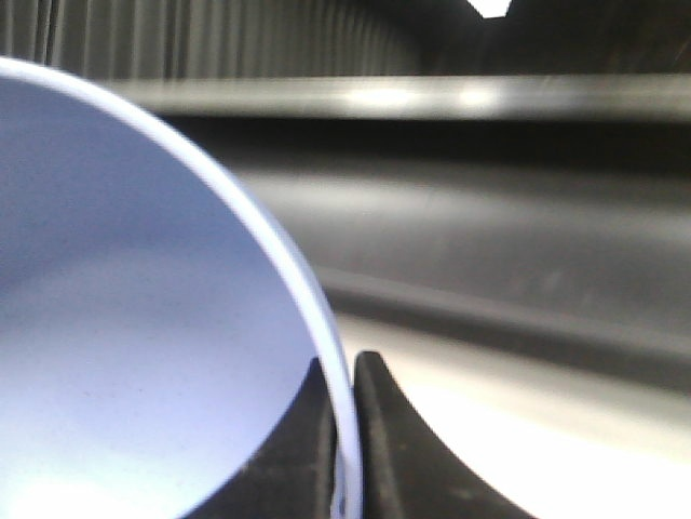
Tell me the distance from the viewpoint to the light-blue bowl at (x=119, y=324). Give it in centimeters.
Answer:
14.8cm
Which sits closer to the camera, the spot at (x=475, y=494) or the spot at (x=175, y=242), in this frame?
Answer:
the spot at (x=475, y=494)
Of the spot at (x=537, y=495) and the spot at (x=208, y=490), is the latter farther from the camera? Write 1 for yes and 0 for no.
Answer:
0
Where along the depth axis is the spot at (x=514, y=448), counting from the camera? Give it in centimeters.
Answer:
33.4cm
